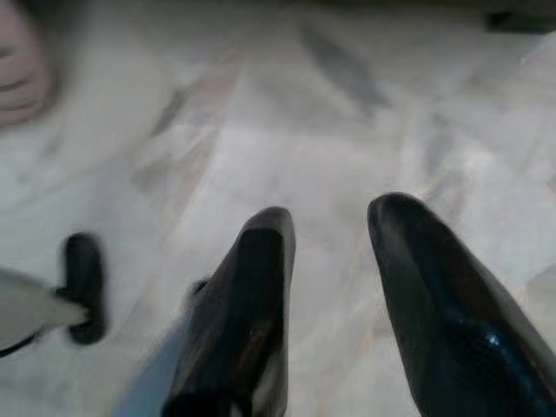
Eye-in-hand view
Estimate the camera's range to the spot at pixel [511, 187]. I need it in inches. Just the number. 25.4
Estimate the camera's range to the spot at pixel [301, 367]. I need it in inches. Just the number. 24.7
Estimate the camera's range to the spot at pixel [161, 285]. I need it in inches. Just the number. 24.4
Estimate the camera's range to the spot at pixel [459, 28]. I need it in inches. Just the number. 32.0
